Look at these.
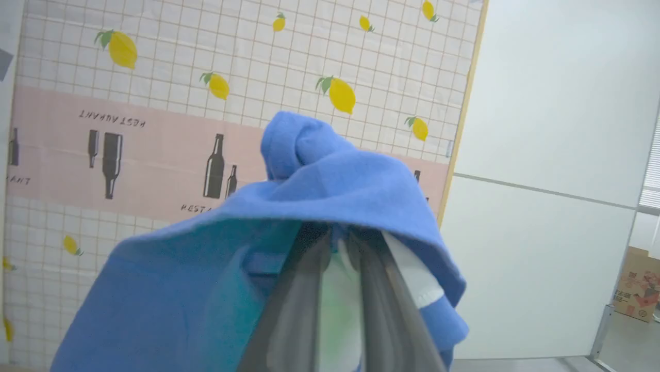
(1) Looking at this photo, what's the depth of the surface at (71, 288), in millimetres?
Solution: 629 mm or so.
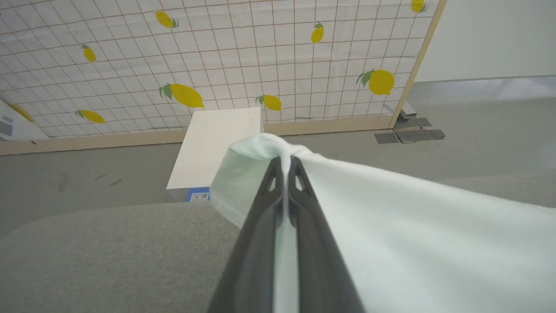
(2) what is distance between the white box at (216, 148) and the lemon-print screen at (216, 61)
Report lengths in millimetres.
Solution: The distance is about 221 mm.
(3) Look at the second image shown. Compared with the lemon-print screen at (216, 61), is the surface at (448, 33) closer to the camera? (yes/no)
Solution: no
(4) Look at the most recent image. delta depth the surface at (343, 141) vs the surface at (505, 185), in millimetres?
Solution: The gap is 479 mm.
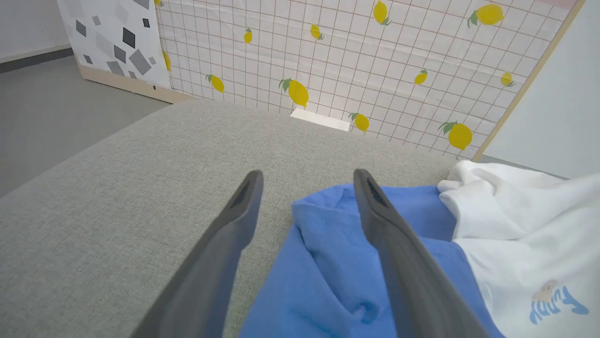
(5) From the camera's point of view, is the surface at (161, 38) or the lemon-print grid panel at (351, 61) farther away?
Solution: That would be the surface at (161, 38).
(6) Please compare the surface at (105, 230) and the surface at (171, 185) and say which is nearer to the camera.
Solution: The nearer one is the surface at (105, 230).
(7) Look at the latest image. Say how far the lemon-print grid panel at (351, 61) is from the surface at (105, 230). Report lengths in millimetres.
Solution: The distance is about 726 mm.
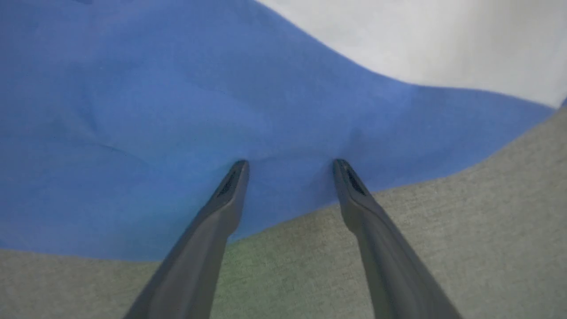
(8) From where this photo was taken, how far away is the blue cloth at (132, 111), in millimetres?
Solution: Roughly 101 mm from the viewpoint.
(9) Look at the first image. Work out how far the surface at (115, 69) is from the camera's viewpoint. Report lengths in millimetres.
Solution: It's 589 mm away.
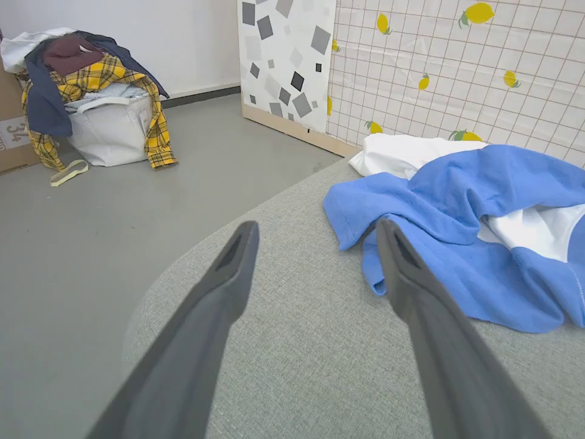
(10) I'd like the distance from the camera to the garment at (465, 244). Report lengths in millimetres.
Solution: 268 mm from the camera.
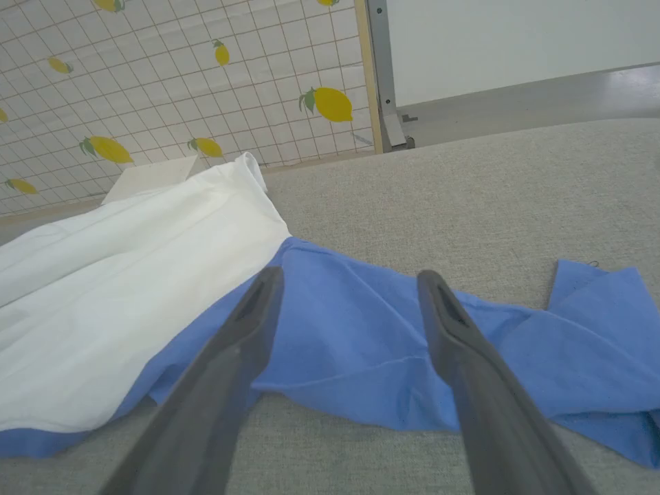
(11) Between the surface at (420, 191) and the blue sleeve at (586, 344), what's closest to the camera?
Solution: The blue sleeve at (586, 344) sits closer.
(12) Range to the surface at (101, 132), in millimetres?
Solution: Roughly 797 mm from the viewpoint.
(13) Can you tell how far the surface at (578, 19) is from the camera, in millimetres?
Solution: It's roughly 732 mm from the lens.
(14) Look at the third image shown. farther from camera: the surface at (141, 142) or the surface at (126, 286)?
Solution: The surface at (141, 142) is the farther one.
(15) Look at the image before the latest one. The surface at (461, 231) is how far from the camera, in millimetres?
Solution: That's 266 mm.
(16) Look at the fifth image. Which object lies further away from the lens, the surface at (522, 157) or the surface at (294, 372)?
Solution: My answer is the surface at (522, 157).
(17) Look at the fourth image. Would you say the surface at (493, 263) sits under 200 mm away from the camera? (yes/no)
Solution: yes
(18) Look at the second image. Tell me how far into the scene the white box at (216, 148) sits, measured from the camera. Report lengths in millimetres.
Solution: The camera is 562 mm from the white box at (216, 148).
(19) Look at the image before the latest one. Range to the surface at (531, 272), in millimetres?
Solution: Maybe 227 mm.
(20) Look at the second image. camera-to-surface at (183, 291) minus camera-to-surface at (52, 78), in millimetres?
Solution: Looks like -381 mm.
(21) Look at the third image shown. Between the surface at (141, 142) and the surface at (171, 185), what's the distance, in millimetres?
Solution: Roughly 92 mm.
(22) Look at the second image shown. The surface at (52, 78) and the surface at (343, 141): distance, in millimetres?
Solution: I'd say 865 mm.
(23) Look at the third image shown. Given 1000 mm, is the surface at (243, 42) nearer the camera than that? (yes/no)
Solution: yes
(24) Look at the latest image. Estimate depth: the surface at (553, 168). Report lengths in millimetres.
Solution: It's about 280 mm away.
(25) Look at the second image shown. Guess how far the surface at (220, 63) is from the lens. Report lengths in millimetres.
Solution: Somewhere near 550 mm.
